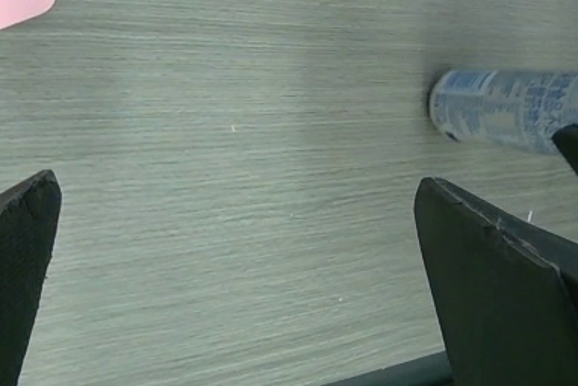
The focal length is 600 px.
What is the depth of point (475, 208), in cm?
11.8
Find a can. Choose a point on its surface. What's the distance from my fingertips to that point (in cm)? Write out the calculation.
Where the fingertips would meet: at (242, 183), depth ≈ 14.9 cm
Can: at (515, 108), depth ≈ 35.2 cm
Forward = object depth - fingertip depth = 35.2 - 14.9 = 20.3 cm
Right of the fingertips ≈ 15.8 cm
Down from the fingertips ≈ -2.0 cm
Distance = √(forward² + right² + down²) = √(20.3² + 15.8² + (-2.0)²) = 25.8 cm
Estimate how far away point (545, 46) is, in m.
0.47
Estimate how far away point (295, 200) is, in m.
0.37
